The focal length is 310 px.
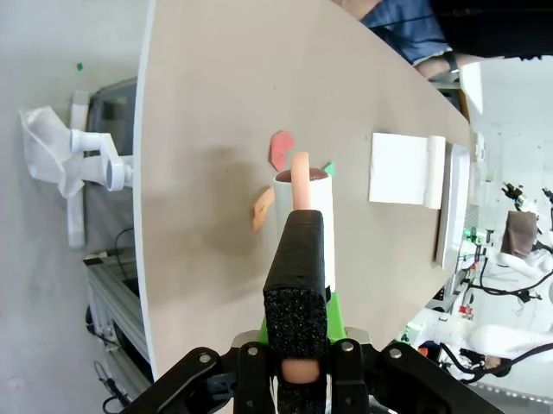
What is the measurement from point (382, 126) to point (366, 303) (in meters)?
0.293

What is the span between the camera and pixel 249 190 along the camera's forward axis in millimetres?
286

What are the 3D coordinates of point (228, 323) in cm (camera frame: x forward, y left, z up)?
(28.8, 4.6, -10.8)

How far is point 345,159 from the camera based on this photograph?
0.394 m

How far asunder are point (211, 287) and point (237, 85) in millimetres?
180

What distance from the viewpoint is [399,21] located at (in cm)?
60.7

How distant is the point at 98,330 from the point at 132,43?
987 millimetres

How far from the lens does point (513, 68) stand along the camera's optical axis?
96.72 inches

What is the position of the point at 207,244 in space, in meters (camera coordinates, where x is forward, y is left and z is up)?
(0.260, 0.058, -0.028)

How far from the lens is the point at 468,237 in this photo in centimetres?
215.3

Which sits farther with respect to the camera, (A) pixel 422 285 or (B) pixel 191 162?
(A) pixel 422 285

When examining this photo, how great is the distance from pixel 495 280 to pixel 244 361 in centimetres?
333.4

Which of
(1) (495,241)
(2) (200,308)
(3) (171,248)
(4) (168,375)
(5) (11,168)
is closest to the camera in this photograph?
(4) (168,375)

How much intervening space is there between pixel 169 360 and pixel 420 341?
1074 millimetres

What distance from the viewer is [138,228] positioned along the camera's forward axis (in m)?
0.218

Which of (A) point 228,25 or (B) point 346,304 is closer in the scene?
(A) point 228,25

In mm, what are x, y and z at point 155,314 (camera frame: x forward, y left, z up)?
(231, 97, -83)

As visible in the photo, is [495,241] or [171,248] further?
[495,241]

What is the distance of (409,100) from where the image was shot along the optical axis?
0.543 metres

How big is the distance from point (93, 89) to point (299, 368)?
3.517 feet

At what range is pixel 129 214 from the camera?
3.304 feet

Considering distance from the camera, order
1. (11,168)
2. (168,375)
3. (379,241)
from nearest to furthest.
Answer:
(168,375) → (379,241) → (11,168)

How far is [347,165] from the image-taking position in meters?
0.401
